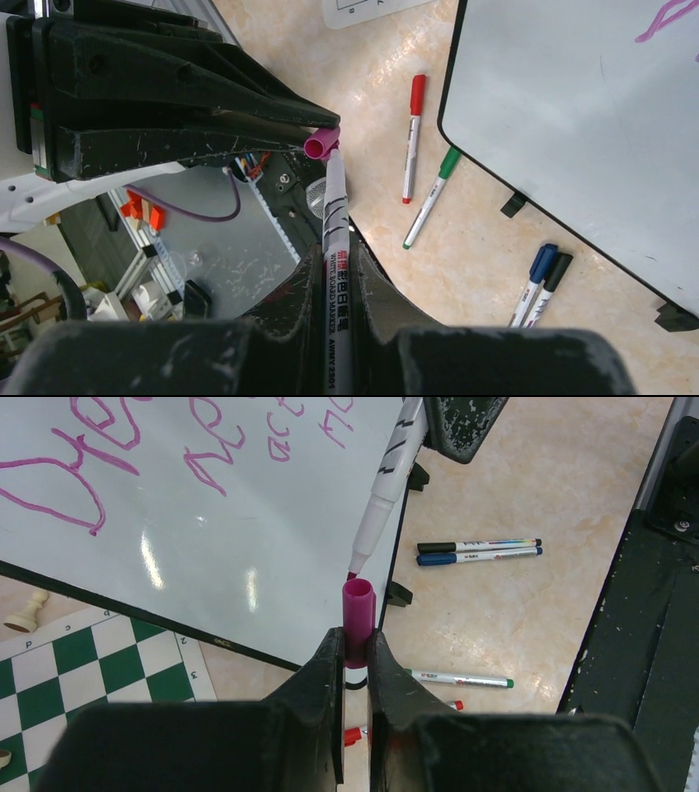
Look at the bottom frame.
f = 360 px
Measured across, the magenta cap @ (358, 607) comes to 0.012 metres.
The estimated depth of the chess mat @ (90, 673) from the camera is 0.338 metres.
